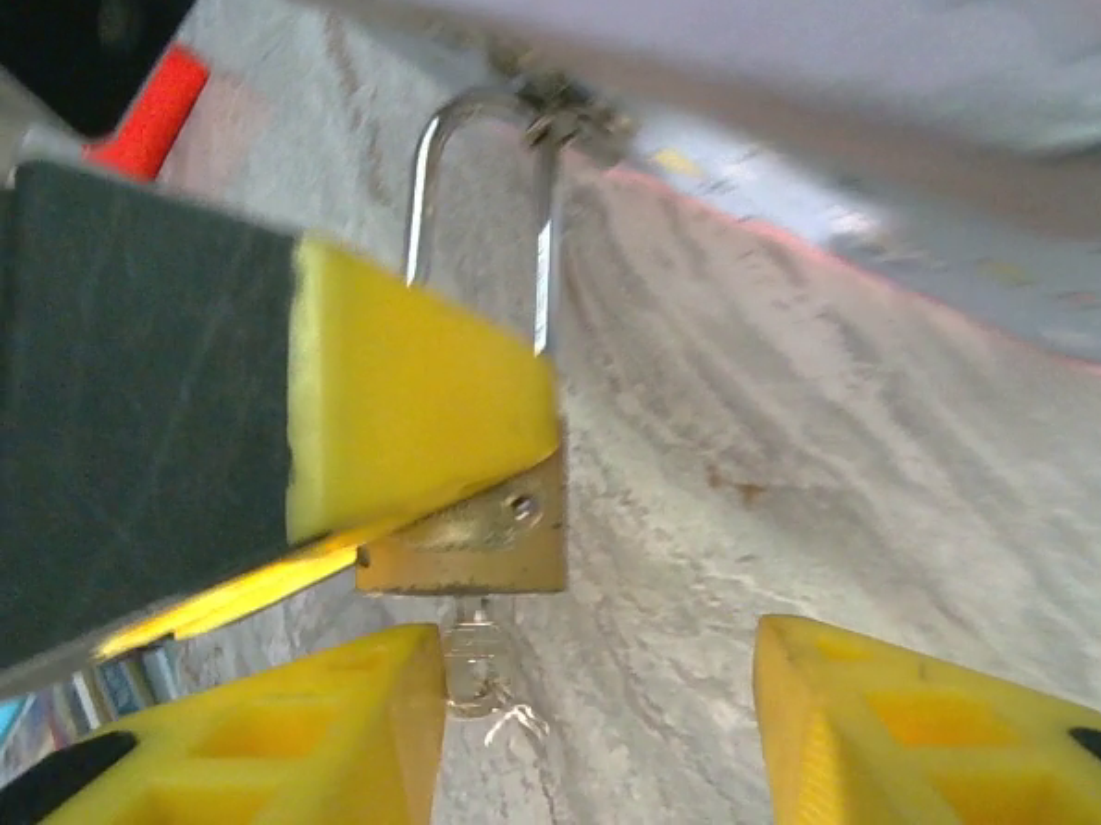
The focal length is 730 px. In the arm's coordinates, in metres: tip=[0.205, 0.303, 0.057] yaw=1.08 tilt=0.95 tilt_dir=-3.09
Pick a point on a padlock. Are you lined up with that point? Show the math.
Padlock: pixel (472, 539)
Where the gripper would land if it went straight down: (743, 645)
Gap right in the image ≈ -0.015 m
Gap up in the image ≈ 0.016 m
Image right, in the arm's axes = (cos(yaw), sin(yaw)) = (cos(1.08), sin(1.08)) = (0.471, 0.882)
Image up, in the arm's axes = (-sin(yaw), cos(yaw)) = (-0.882, 0.471)
Move = gap right · image right + gap up · image up = -0.015 · (0.471, 0.882) + 0.016 · (-0.882, 0.471) = (-0.021, -0.006) m
Target = tip + move = (0.205, 0.303) + (-0.021, -0.006) = (0.184, 0.297) m
Distance to move = √((-0.021)² + (-0.006)²) = 0.022 m
Lined up (within 0.02 m)? 0.022 ≥ 0.02, so no
